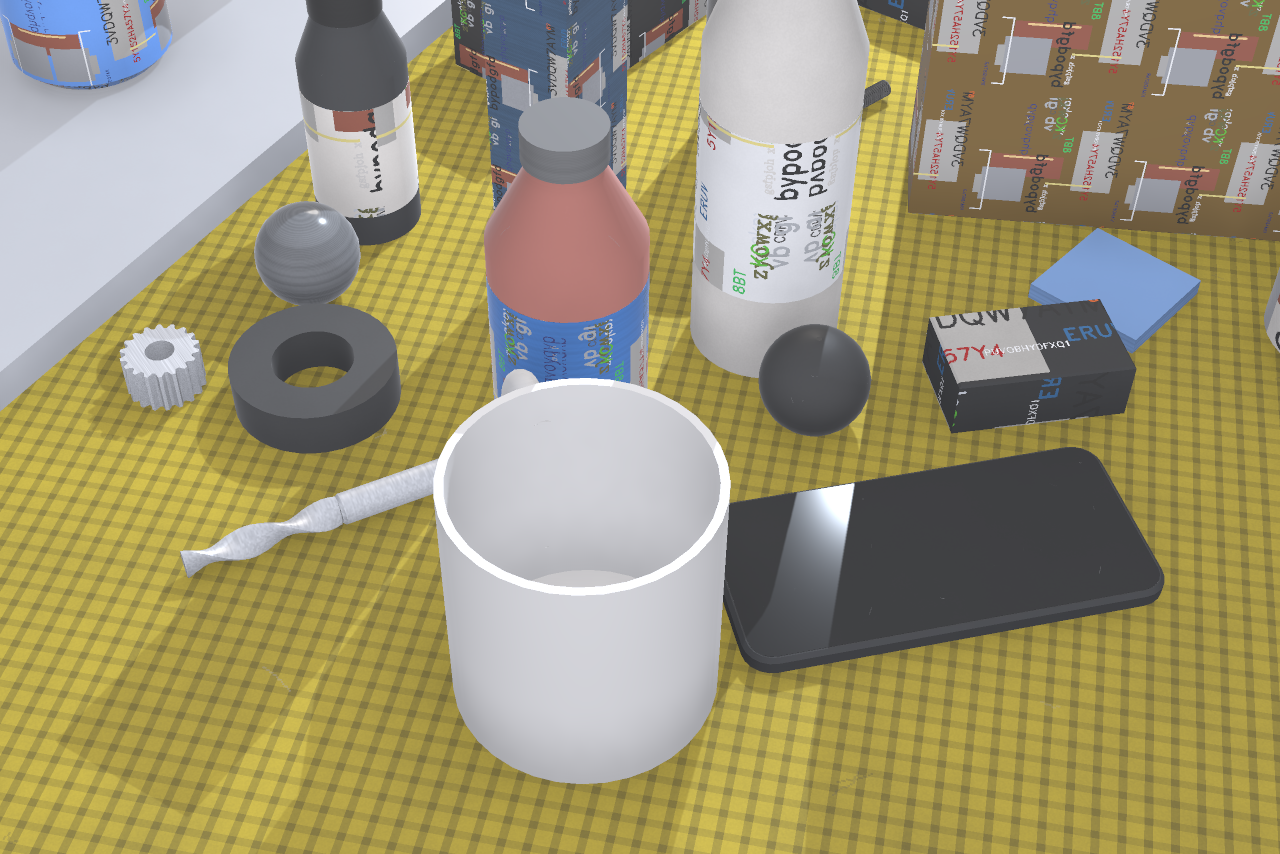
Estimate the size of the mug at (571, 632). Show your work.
Actual size ≈ 13.1 cm
Edges: (562, 782), (589, 378)
Size in the image = √((589 - 562)² + (782 - 378)²) = 405 px
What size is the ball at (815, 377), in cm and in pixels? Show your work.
Actual size ≈ 4.2 cm
Edges: (815, 324), (815, 435)
Size in the image = 435 - 324 = 111 px
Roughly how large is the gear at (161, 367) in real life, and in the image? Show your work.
Actual size ≈ 3.1 cm
Edges: (124, 376), (202, 358)
Size in the image = √((202 - 124)² + (376 - 358)²) = 80 px
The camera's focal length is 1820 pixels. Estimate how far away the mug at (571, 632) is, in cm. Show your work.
Distance = focal length × actual size / size in the image = 1820 × 13.1 / 405 = 58.9 cm
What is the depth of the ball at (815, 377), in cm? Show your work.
Distance = focal length × actual size / size in the image = 1820 × 4.2 / 111 = 68.9 cm
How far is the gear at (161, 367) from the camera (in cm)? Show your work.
Distance = focal length × actual size / size in the image = 1820 × 3.1 / 80 = 70.5 cm
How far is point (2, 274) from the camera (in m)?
0.742
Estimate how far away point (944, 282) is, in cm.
77.0
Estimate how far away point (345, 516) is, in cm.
66.3
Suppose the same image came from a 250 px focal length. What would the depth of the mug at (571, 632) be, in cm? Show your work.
Distance = focal length × actual size / size in the image = 250 × 13.1 / 405 = 8.1 cm
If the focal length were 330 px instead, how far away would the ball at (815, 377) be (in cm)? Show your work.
Distance = focal length × actual size / size in the image = 330 × 4.2 / 111 = 12.5 cm
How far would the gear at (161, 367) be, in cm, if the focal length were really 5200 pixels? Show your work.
Distance = focal length × actual size / size in the image = 5200 × 3.1 / 80 = 201.5 cm
